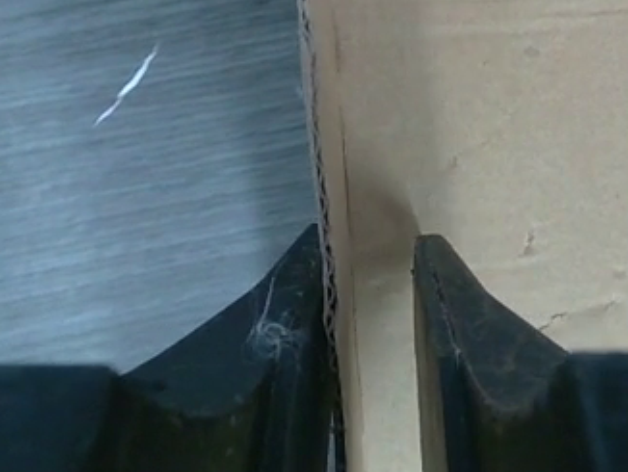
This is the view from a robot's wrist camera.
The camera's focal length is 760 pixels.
### Which sits further from the lens, point (x=297, y=16) or point (x=497, y=359)? Tell me briefly.
My answer is point (x=297, y=16).

### Compute the depth of point (x=492, y=428) in camera coordinates. Tell me briefly.
Estimated at 5cm.

### i need the depth for point (x=320, y=108)
Tell me briefly.
18cm.

### Please estimate how far point (x=384, y=363) lies from point (x=341, y=143). Tell me briefly.
It's about 6cm.

### Depth estimate for point (x=384, y=363), please. Tell me briefly.
Estimated at 21cm.

